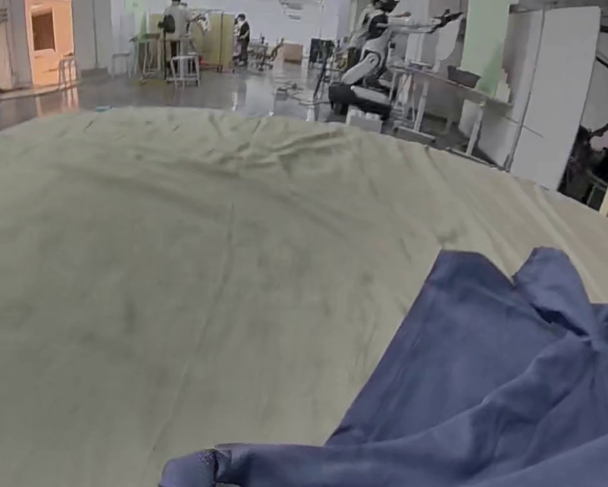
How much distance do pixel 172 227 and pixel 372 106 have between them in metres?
4.006

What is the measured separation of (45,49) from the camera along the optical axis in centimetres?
527.9

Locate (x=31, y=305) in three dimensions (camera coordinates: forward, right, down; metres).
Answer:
(0.229, -0.212, 0.041)

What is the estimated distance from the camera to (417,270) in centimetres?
38.9

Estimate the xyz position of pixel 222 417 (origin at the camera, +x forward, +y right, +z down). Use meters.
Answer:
(0.190, -0.044, 0.100)

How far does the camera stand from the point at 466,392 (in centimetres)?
24.3

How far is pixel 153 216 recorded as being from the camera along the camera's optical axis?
1.252 feet

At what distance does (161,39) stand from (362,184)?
607.0 centimetres

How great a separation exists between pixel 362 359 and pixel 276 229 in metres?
0.188

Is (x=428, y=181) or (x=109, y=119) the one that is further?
(x=109, y=119)

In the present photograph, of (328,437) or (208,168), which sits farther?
(208,168)

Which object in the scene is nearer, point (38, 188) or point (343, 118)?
point (38, 188)

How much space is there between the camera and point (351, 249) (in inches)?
15.51

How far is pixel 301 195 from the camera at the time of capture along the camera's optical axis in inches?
19.56

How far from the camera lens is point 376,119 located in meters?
3.436

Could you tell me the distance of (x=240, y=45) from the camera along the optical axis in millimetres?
6408

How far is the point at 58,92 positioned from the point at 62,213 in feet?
19.533

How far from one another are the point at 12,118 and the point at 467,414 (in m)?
5.150

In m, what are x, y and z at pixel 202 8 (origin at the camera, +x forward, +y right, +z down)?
(5.953, -1.514, -4.512)

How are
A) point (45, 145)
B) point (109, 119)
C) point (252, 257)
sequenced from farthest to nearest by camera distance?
point (109, 119) → point (45, 145) → point (252, 257)

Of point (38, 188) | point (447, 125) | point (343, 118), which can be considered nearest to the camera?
point (38, 188)

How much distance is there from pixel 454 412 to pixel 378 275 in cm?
16.1

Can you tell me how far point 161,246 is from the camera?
332 mm
